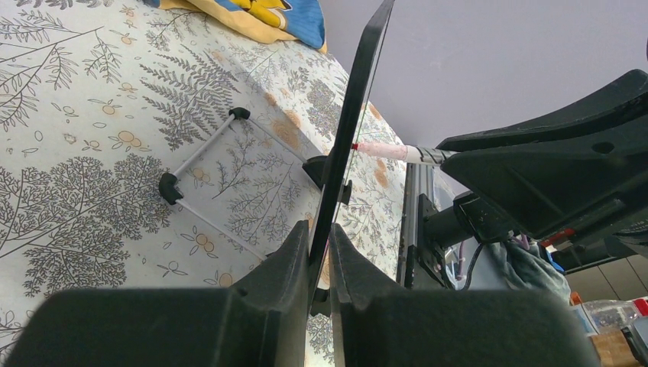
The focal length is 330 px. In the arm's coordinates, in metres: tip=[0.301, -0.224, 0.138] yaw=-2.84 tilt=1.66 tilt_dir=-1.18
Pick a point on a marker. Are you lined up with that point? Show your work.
Marker: at (413, 154)
Going straight down, the gripper lands at: (185, 319)
Error right in the image ≈ 0.038 m
Error up in the image ≈ 0.055 m
Image right, in the arm's axes = (cos(yaw), sin(yaw)) = (cos(-2.84), sin(-2.84)) = (-0.955, -0.297)
Image up, in the arm's axes = (-sin(yaw), cos(yaw)) = (0.297, -0.955)
Move = error right × image right + error up × image up = 0.038 × (-0.955, -0.297) + 0.055 × (0.297, -0.955) = (-0.020, -0.064) m
New position = tip + move = (0.301, -0.224) + (-0.020, -0.064) = (0.281, -0.288) m
Distance to move = √((-0.020)² + (-0.064)²) = 0.067 m
Lined up (within 0.02 m)? 0.067 ≥ 0.02, so no
